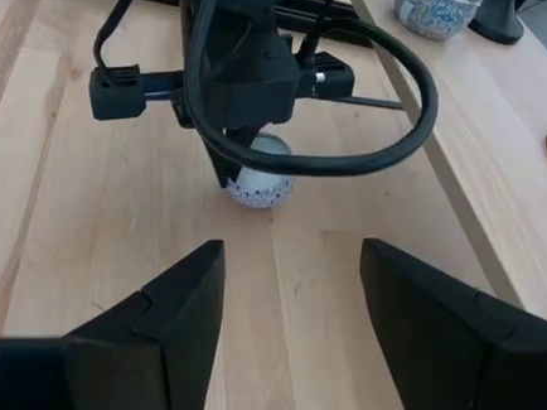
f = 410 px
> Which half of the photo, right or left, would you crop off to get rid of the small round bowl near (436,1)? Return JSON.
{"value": "right"}
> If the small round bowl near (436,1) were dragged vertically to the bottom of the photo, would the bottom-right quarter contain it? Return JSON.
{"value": "yes"}
